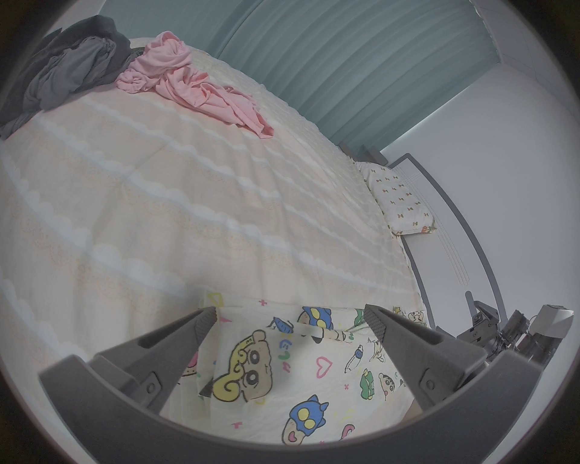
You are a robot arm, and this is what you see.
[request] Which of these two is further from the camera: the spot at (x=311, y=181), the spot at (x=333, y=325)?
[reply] The spot at (x=311, y=181)
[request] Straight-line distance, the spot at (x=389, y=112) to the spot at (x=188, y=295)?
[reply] 72.3 inches
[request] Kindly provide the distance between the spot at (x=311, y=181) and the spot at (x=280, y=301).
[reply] 11.3 inches
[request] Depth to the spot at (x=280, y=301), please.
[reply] 5.8 inches
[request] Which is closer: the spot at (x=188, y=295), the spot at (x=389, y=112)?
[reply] The spot at (x=188, y=295)
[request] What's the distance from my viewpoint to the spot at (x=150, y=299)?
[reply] 3.2 inches
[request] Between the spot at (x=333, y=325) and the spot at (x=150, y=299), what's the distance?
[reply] 6.9 inches
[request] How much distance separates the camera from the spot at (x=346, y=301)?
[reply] 8.8 inches
